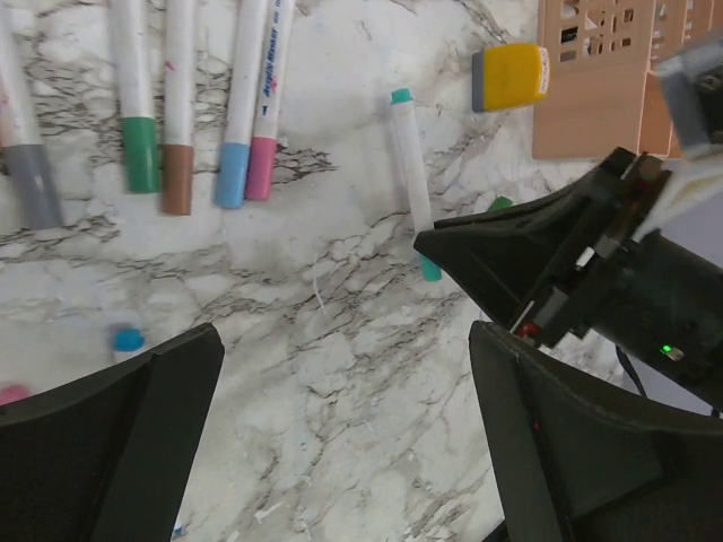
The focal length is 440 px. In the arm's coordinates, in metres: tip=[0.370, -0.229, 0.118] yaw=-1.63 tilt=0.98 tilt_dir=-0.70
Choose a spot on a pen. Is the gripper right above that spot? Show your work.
Pen: pixel (275, 57)
Spot straight below the gripper: (217, 292)
Offset right in the picture ≈ 0.028 m
Offset up in the picture ≈ 0.115 m
Picture right, in the arm's axes = (cos(yaw), sin(yaw)) = (cos(-1.63), sin(-1.63)) = (-0.059, -0.998)
Picture up, in the arm's axes = (-sin(yaw), cos(yaw)) = (0.998, -0.059)
Move = offset right · picture right + offset up · picture up = 0.028 · (-0.059, -0.998) + 0.115 · (0.998, -0.059) = (0.113, -0.035) m
Goal = tip + move = (0.370, -0.229) + (0.113, -0.035) = (0.483, -0.264) m
Distance to move = √(0.113² + (-0.035)²) = 0.118 m
Lined up (within 0.02 m)? 0.118 ≥ 0.02, so no
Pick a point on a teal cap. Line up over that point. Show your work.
Teal cap: pixel (402, 95)
Spot straight below the gripper: (217, 292)
Offset right in the picture ≈ 0.109 m
Offset up in the picture ≈ 0.109 m
Picture right, in the arm's axes = (cos(yaw), sin(yaw)) = (cos(-1.63), sin(-1.63)) = (-0.059, -0.998)
Picture up, in the arm's axes = (-sin(yaw), cos(yaw)) = (0.998, -0.059)
Move = offset right · picture right + offset up · picture up = 0.109 · (-0.059, -0.998) + 0.109 · (0.998, -0.059) = (0.102, -0.115) m
Goal = tip + move = (0.370, -0.229) + (0.102, -0.115) = (0.472, -0.344) m
Distance to move = √(0.102² + (-0.115)²) = 0.154 m
Lined up already (within 0.02 m)? 0.154 ≥ 0.02, so no
